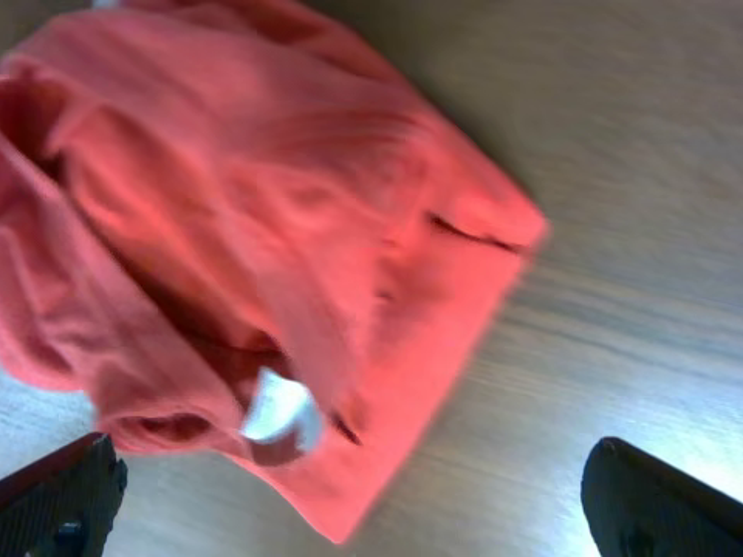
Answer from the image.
how much to nudge the hand left or right for the white neck tag
A) 0.03 m left
B) 0.03 m right

A

Moving forward 0.2 m along where it's aimed, does the hand stay short of the white neck tag?
A) No
B) Yes

A

